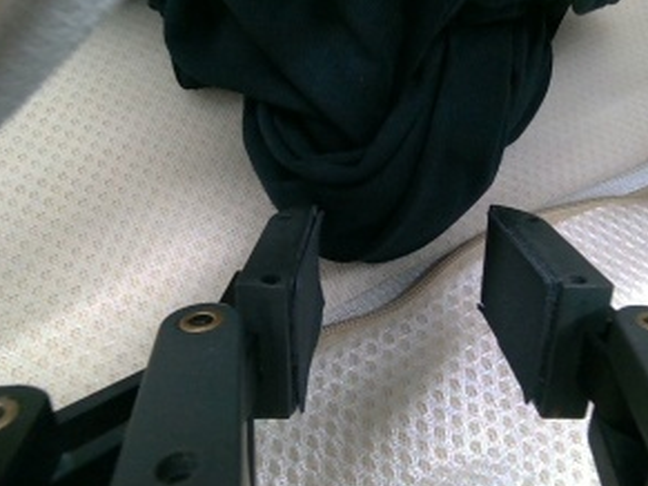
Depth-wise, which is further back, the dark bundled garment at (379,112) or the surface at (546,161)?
The surface at (546,161).
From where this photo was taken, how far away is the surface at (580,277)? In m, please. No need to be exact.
About 0.07 meters.
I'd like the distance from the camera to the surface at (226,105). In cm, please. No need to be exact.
About 15 centimeters.
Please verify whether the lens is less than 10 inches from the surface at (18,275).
Yes.
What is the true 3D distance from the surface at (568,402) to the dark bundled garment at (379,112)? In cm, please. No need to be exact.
About 6 centimeters.
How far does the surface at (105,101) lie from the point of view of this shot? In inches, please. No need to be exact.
About 6 inches.
